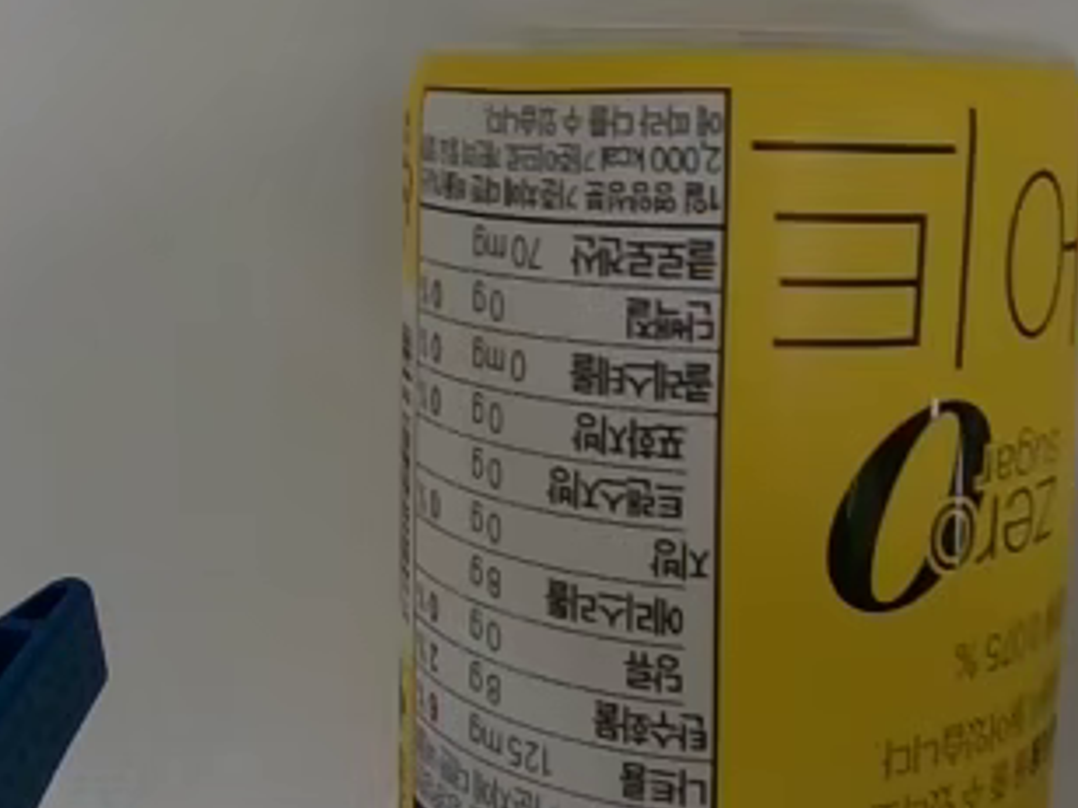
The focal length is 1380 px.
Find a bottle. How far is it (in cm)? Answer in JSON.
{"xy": [729, 666], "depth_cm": 10.6}
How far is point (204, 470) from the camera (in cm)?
17.0
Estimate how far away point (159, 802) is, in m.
0.174
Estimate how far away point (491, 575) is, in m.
0.113
